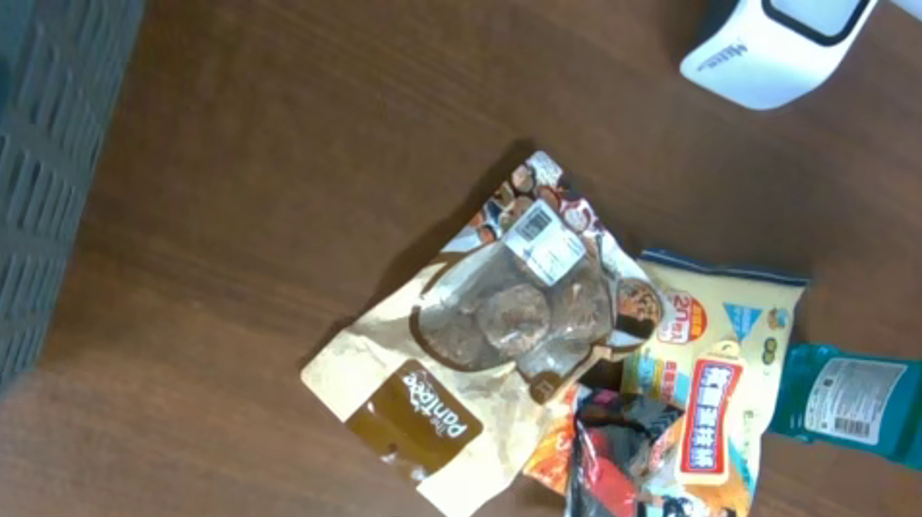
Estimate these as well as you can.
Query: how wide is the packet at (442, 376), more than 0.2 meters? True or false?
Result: False.
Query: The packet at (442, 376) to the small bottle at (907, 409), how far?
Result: About 0.305 meters.
